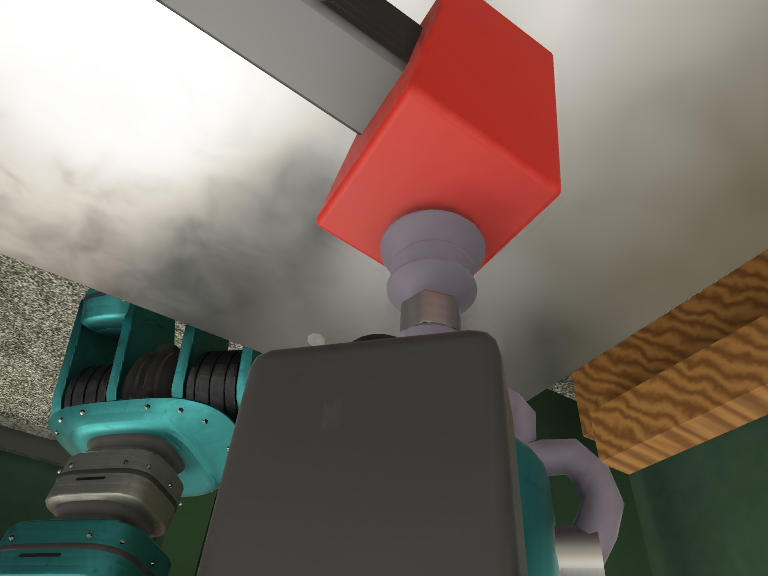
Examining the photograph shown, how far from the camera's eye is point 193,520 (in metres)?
2.58

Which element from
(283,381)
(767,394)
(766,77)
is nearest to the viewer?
(283,381)

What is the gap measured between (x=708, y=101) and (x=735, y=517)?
68.73 inches

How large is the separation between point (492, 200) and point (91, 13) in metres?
0.31

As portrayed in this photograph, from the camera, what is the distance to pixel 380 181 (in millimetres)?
127

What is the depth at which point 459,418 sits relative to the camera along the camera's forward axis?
5.9cm

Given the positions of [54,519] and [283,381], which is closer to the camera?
[283,381]

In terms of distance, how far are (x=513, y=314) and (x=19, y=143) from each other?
1.291 ft

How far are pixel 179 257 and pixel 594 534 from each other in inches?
17.03

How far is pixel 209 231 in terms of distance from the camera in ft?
1.44

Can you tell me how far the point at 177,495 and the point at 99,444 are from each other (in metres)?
0.11

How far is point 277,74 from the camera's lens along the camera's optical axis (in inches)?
5.78

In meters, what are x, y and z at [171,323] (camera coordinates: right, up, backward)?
(-0.309, -0.052, -0.829)

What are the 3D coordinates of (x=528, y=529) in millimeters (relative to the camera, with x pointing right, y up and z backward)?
(20, -33, -78)

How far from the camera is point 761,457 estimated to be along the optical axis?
166.3 centimetres

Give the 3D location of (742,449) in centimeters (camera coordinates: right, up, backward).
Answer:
(108.2, -48.8, -172.1)

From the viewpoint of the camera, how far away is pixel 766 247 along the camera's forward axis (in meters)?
0.42

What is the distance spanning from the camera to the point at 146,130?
1.237 feet

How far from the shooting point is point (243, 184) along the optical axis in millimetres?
405

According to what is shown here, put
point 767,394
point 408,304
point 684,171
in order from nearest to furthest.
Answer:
point 408,304 → point 684,171 → point 767,394

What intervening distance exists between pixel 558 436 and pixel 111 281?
1.66 meters

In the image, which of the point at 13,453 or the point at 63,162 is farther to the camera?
the point at 13,453

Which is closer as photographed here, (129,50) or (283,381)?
(283,381)
